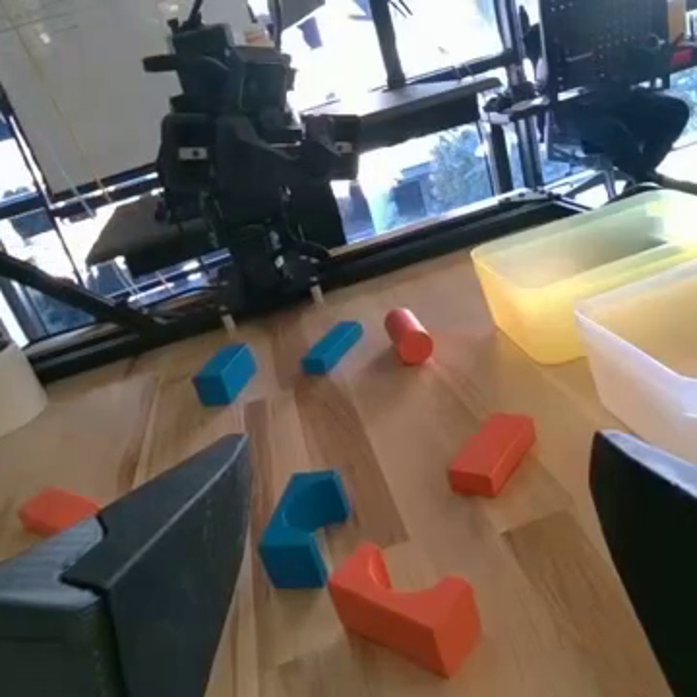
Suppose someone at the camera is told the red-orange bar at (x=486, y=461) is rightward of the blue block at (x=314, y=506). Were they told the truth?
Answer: Yes
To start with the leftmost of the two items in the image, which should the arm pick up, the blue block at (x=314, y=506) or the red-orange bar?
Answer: The blue block
